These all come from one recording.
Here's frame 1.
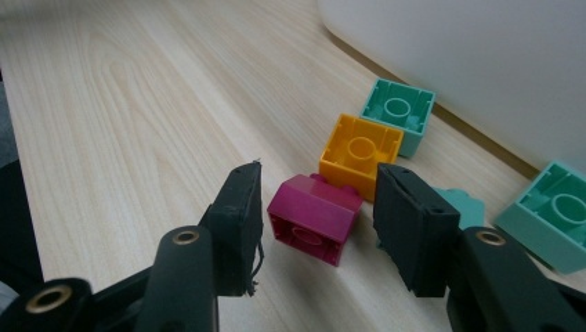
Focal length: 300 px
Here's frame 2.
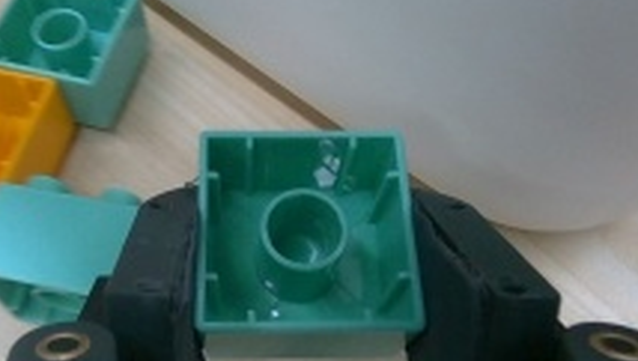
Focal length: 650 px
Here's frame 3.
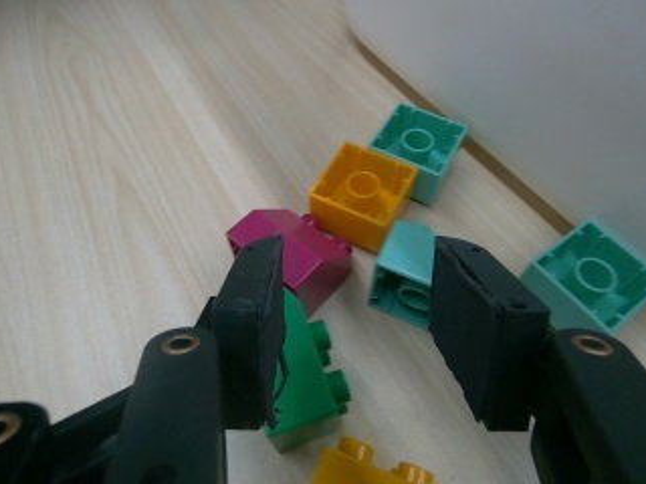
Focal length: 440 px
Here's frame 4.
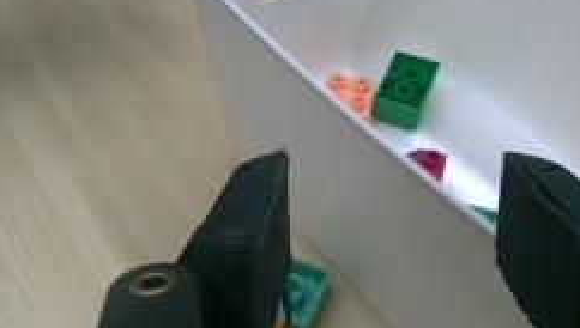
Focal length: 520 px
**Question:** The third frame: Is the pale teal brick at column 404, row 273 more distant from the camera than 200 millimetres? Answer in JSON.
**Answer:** {"result": false}

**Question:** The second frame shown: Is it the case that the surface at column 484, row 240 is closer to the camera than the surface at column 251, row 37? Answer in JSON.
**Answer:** {"result": true}

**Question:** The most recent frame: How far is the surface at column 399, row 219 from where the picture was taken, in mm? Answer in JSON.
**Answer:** {"result_mm": 177}

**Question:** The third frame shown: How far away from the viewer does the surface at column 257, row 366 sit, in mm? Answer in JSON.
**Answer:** {"result_mm": 73}

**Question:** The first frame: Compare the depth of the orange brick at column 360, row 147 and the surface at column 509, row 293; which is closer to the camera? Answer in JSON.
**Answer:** {"result": "surface at column 509, row 293"}

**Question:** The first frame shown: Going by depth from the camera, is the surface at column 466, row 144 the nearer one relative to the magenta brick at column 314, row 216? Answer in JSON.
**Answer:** {"result": false}

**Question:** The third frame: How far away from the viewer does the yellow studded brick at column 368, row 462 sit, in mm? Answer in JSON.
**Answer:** {"result_mm": 110}

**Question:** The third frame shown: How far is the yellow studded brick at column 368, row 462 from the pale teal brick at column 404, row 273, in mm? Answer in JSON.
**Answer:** {"result_mm": 54}

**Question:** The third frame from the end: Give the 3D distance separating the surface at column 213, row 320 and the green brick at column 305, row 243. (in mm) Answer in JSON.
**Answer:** {"result_mm": 22}

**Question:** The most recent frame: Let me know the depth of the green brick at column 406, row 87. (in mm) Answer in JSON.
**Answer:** {"result_mm": 334}

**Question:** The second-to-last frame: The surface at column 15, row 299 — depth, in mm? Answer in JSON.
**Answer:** {"result_mm": 165}

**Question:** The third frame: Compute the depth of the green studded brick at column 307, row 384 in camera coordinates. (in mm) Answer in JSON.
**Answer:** {"result_mm": 118}

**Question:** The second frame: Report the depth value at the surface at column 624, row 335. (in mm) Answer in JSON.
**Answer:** {"result_mm": 74}

